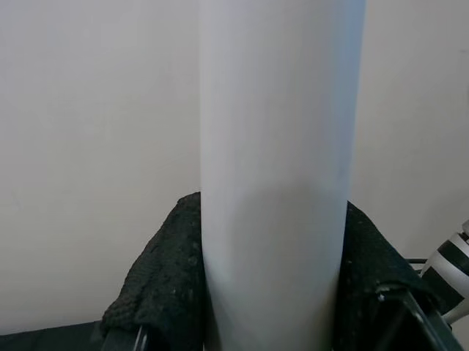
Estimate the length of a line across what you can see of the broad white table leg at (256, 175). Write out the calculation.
Physical size: about 3.1 cm
Edge pixels: (201, 175), (349, 175)
Size in pixels = 349 - 201 = 148 px
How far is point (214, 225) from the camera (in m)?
0.062
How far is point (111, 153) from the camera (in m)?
0.412
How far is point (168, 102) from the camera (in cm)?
39.2
